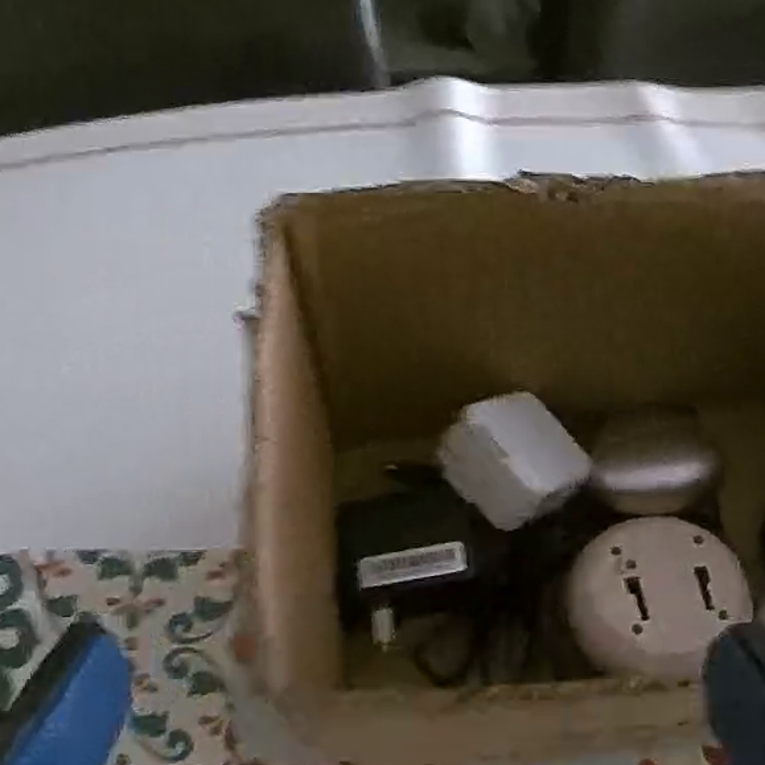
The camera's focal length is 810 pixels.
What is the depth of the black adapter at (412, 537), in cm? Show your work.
Physical span ≈ 4.9 cm
Opposite edges: (400, 488), (432, 612)
Span in the image = √((432 − 400)² + (612 − 488)²) = 128 px
Distance = focal length × physical span ÷ span in the image = 810 × 4.9 ÷ 128 = 31.0 cm
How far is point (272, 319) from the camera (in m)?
0.218
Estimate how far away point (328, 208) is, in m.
0.233
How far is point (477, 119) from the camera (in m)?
0.471
